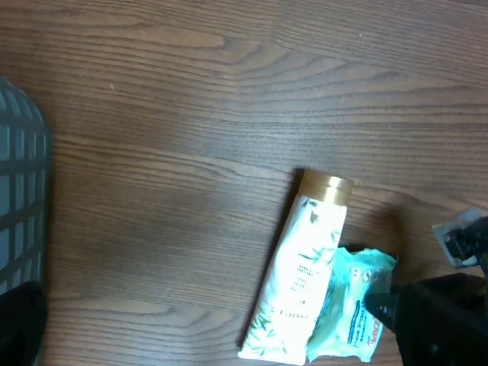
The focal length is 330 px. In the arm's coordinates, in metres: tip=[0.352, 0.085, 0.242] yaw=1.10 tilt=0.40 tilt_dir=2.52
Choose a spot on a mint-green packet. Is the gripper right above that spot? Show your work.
Mint-green packet: pixel (347, 333)
Spot straight below the gripper: (199, 202)
Gap right in the picture ~ 0.150 m
Gap up in the picture ~ -0.129 m
Picture right, in the arm's axes = (cos(yaw), sin(yaw)) = (cos(1.10), sin(1.10)) = (0.454, 0.891)
Picture up, in the arm's axes = (-sin(yaw), cos(yaw)) = (-0.891, 0.454)
Move = gap right * picture right + gap up * picture up = 0.150 * (0.454, 0.891) + (-0.129) * (-0.891, 0.454) = (0.183, 0.075) m
Goal = tip + move = (0.352, 0.085) + (0.183, 0.075) = (0.535, 0.160) m
Length of the move = sqrt(0.183**2 + 0.075**2) = 0.198 m
Lined up (within 0.02 m)? 0.198 >= 0.02, so no
